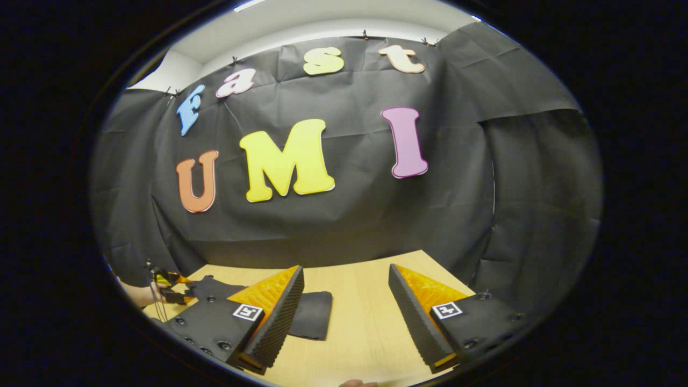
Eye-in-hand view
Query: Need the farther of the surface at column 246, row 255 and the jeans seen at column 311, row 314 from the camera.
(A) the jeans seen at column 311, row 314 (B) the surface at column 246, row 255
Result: B
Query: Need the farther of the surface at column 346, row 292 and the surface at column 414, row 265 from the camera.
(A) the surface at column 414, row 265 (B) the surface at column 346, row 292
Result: A
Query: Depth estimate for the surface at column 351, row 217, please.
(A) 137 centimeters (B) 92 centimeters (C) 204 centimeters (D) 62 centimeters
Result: D
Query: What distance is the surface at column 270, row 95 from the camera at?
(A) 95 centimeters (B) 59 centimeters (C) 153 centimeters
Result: B
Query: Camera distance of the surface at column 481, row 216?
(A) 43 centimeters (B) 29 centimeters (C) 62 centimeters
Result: C
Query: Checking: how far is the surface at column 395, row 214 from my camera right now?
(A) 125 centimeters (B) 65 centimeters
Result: B
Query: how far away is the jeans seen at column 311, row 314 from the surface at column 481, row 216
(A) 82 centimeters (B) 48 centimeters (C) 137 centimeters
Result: A
